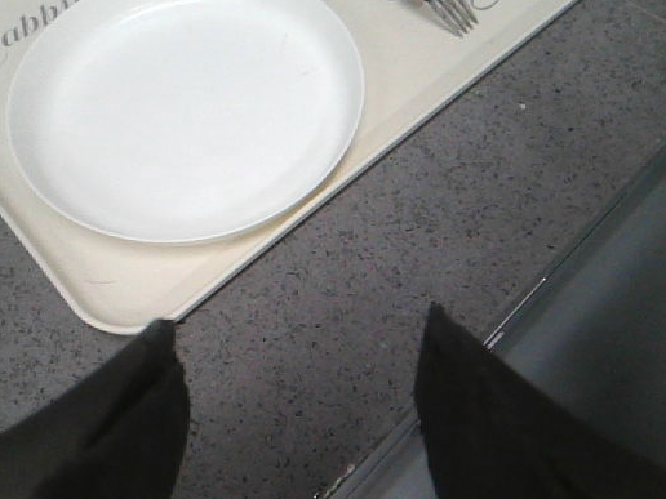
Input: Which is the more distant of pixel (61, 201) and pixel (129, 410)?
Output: pixel (61, 201)
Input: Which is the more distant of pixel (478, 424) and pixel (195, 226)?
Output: pixel (195, 226)
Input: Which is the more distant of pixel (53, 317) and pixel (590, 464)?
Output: pixel (53, 317)
